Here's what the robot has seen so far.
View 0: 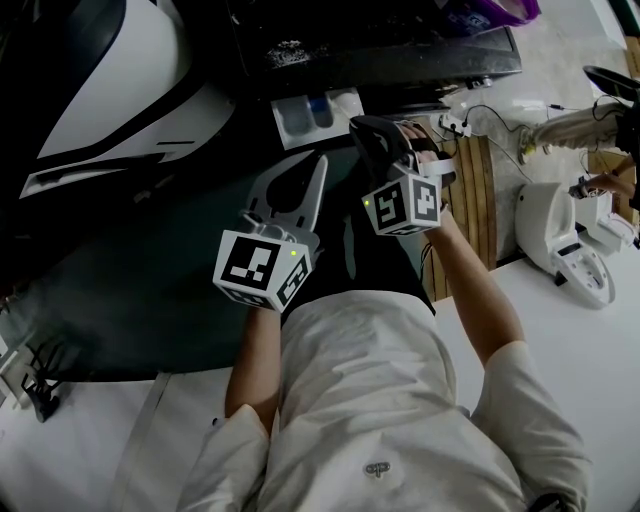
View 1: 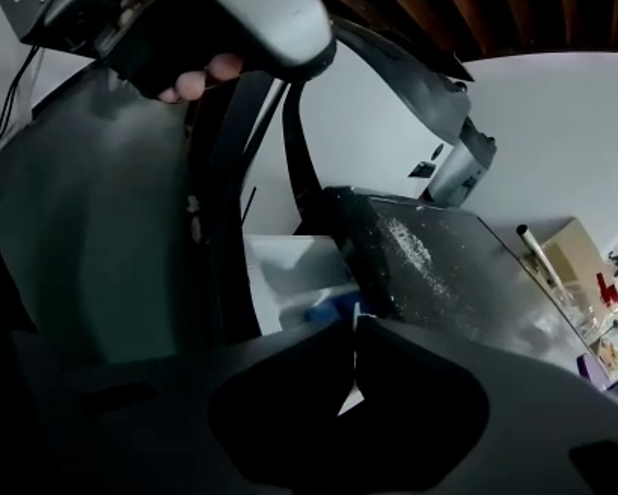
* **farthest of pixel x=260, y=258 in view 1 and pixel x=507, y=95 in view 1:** pixel x=507, y=95 in view 1
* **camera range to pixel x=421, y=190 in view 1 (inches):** 26.5
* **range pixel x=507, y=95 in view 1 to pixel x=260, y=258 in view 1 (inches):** 68.3
